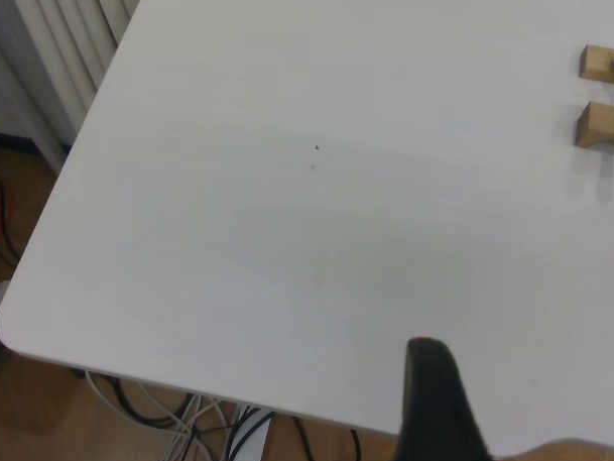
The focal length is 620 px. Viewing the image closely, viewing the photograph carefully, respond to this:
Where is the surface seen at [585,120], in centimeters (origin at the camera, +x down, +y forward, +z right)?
(-9.6, 54.1, 24.2)

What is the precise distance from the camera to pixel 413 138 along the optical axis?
56.2 centimetres

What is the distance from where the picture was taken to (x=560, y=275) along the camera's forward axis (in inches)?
19.61

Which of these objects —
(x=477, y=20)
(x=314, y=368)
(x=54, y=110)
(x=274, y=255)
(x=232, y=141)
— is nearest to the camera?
(x=314, y=368)

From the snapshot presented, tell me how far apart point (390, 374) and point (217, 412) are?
1.05 meters

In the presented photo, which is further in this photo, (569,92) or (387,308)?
(569,92)

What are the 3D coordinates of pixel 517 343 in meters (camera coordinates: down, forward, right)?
(0.087, 0.473, 0.162)

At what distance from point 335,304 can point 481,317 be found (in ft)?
0.38

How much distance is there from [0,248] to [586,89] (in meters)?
1.60

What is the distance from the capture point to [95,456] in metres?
1.42

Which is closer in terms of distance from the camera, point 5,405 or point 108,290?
point 108,290

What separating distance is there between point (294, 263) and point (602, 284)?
0.25m

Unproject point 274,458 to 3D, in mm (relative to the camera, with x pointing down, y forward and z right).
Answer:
(514, 1388, -72)

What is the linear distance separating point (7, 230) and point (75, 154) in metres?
1.36

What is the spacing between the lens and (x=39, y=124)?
4.639 ft

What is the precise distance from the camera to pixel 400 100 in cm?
58.2

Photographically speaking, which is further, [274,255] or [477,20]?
[477,20]

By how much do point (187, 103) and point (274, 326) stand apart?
0.24m

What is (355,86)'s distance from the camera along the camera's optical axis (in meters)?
0.59

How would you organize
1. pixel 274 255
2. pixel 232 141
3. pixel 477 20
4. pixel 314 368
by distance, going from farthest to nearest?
1. pixel 477 20
2. pixel 232 141
3. pixel 274 255
4. pixel 314 368

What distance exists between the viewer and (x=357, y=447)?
139.2 centimetres

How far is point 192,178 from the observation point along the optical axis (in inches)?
21.57

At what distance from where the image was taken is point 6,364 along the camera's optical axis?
59.74 inches
